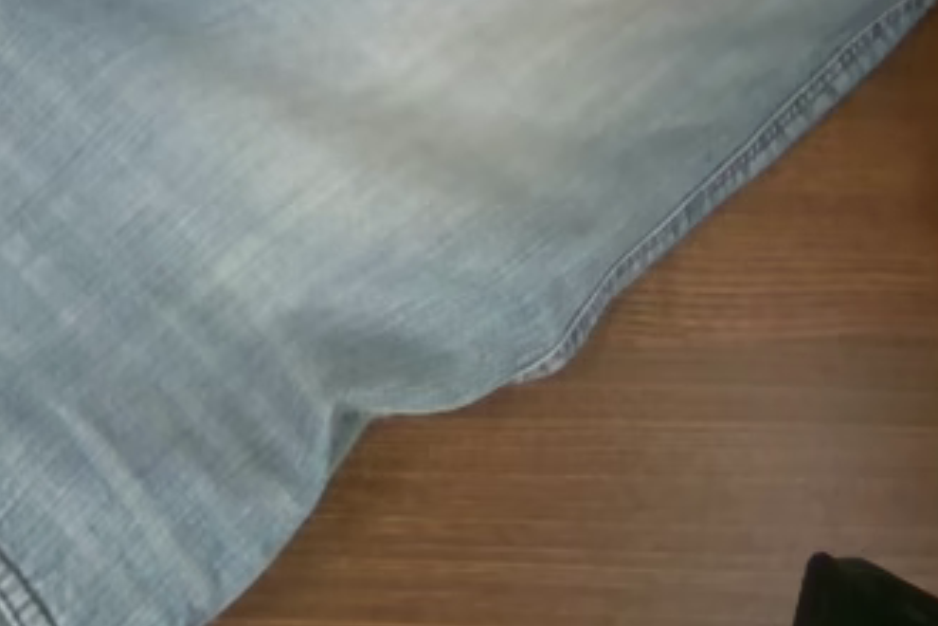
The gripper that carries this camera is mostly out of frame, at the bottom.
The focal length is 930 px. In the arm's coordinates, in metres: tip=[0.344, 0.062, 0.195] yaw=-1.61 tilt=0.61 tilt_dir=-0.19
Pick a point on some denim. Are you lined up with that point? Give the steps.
Denim: at (58, 166)
Spot straight below the gripper: (310, 474)
Error right in the image ≈ -0.085 m
Error up in the image ≈ 0.099 m
Image right, in the arm's axes = (cos(yaw), sin(yaw)) = (cos(-1.61), sin(-1.61)) = (-0.039, -0.999)
Image up, in the arm's axes = (-sin(yaw), cos(yaw)) = (0.999, -0.039)
Move = error right × image right + error up × image up = -0.085 × (-0.039, -0.999) + 0.099 × (0.999, -0.039) = (0.102, 0.081) m
Goal = tip + move = (0.344, 0.062) + (0.102, 0.081) = (0.446, 0.143) m
Distance to move = √(0.102² + 0.081²) = 0.130 m
Lined up (within 0.02 m)? 0.130 ≥ 0.02, so no
